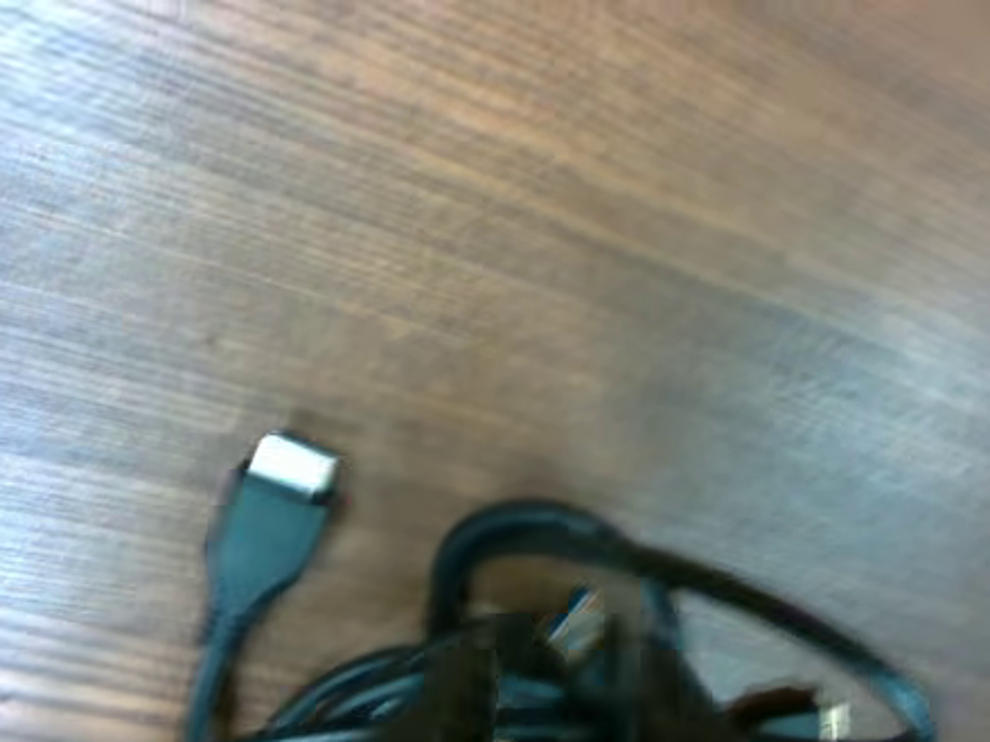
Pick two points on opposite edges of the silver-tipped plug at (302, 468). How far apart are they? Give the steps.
True size: about 1.8 cm
Edges: (255, 448), (334, 482)
Apparent size = sqrt((334 - 255)^2 + (482 - 448)^2) = 86 px
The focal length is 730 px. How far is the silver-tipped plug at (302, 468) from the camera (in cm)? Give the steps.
Distance from the camera = focal length * true size / apparent size = 730 * 1.8 / 86 = 15.3 cm
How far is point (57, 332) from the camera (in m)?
0.141
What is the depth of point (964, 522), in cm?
20.5
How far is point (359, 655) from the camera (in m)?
0.176
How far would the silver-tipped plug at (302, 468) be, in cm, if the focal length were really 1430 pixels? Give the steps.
Distance from the camera = focal length * true size / apparent size = 1430 * 1.8 / 86 = 29.9 cm
